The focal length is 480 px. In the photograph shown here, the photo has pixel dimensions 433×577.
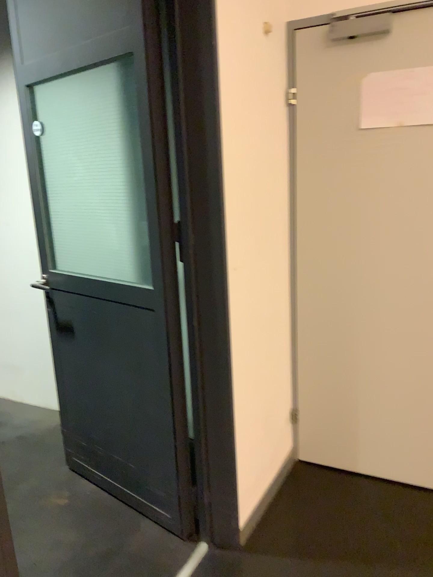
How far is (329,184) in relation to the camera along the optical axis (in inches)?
82.2

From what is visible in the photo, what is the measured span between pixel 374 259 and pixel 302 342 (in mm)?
526

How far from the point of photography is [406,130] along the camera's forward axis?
191cm

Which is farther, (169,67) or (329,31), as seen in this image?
(329,31)

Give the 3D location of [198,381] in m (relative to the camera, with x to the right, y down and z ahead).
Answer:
(-0.07, 0.35, 1.77)

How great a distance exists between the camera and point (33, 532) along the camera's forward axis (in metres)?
2.03

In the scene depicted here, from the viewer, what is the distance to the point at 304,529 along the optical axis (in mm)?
1963

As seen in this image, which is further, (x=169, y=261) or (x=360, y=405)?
(x=360, y=405)

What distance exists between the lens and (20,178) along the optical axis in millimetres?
2758

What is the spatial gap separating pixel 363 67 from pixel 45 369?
253 centimetres

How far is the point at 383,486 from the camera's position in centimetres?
222

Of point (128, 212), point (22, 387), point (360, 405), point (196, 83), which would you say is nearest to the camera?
point (196, 83)

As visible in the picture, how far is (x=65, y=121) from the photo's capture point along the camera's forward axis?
6.29ft

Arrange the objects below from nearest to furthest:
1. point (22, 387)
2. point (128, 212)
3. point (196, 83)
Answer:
point (196, 83)
point (128, 212)
point (22, 387)

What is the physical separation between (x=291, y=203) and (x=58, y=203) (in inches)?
40.4

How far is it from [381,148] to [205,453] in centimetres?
140

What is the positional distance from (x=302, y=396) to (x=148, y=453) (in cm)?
82

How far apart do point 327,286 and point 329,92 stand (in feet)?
2.73

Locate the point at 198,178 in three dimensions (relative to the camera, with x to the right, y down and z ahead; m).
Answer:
(-0.06, -0.36, 1.59)

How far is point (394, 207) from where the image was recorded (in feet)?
6.53

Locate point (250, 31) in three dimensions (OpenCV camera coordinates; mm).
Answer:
(122, -943, 1774)

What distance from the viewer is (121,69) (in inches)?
64.6

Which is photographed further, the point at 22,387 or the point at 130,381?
the point at 22,387
